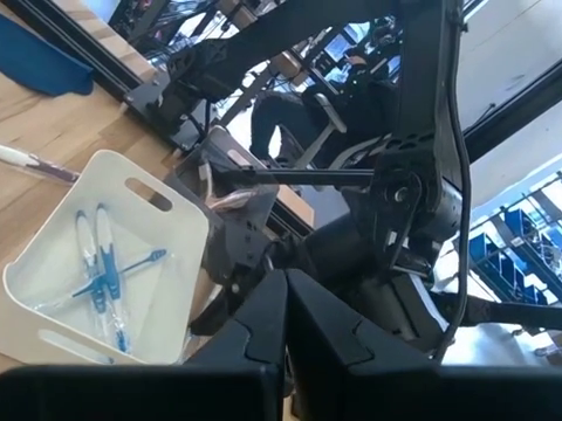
Camera-to-spot at (281, 240) range (meters)? -> 0.35 m.
Of the spot at (513, 240) and the spot at (14, 166), which has the smaller depth? -> The spot at (14, 166).
Give the depth of the spot at (176, 41) relative to the camera. Answer in meters. -> 2.59 m.
Could you check which is nearer to the camera, the spot at (74, 240) or the spot at (515, 266)? -> The spot at (74, 240).
